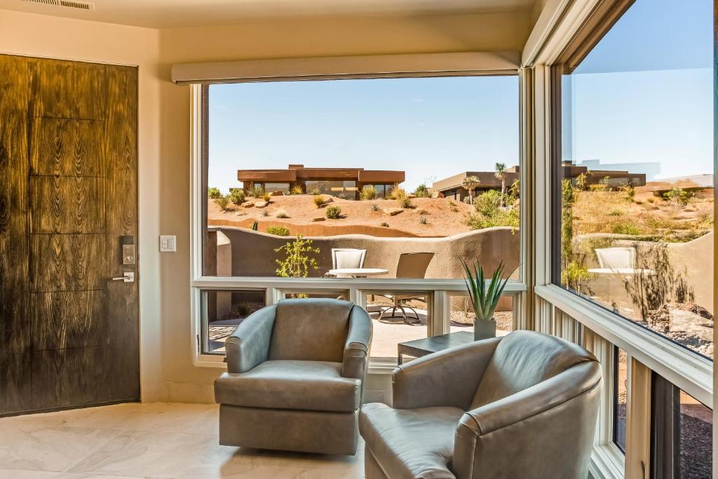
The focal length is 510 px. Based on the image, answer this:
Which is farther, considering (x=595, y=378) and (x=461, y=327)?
(x=461, y=327)

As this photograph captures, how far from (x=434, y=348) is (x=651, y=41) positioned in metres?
1.73

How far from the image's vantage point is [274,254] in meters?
3.67

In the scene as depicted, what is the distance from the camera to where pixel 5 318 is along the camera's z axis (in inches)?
130

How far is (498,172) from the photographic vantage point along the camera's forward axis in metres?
3.42

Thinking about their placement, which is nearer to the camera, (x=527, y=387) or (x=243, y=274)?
(x=527, y=387)

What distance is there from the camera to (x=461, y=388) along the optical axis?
2273 mm

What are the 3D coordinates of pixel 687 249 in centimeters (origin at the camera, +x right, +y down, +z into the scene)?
(100, 3, 156)

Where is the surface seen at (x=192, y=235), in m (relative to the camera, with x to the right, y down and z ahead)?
(-1.16, -0.02, 3.57)

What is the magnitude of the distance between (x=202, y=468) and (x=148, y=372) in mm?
1238

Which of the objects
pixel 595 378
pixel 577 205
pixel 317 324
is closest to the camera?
pixel 595 378

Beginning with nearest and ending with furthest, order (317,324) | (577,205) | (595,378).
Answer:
1. (595,378)
2. (577,205)
3. (317,324)

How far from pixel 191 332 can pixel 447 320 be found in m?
1.78

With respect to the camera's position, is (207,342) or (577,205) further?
(207,342)

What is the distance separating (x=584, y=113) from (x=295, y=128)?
6.30 ft

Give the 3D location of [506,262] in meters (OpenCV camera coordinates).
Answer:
(0.99, 0.16, 3.45)

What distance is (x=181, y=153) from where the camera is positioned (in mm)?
3570

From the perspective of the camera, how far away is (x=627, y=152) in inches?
77.8

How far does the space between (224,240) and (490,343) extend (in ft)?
6.94

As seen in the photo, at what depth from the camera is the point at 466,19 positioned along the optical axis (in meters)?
3.34

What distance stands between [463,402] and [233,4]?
2674 mm

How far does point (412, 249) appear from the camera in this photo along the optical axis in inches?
140

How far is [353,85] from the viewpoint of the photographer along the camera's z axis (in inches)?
140
